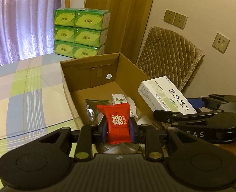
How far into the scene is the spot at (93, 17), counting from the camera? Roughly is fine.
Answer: 17 in.
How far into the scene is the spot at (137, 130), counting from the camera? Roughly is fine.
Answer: 4 in.
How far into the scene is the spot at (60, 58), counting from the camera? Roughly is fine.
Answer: 23 in.
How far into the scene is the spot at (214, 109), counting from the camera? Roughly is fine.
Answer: 6 in.
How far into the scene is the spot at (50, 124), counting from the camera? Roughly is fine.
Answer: 13 in.
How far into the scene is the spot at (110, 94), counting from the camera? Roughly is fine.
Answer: 18 in.
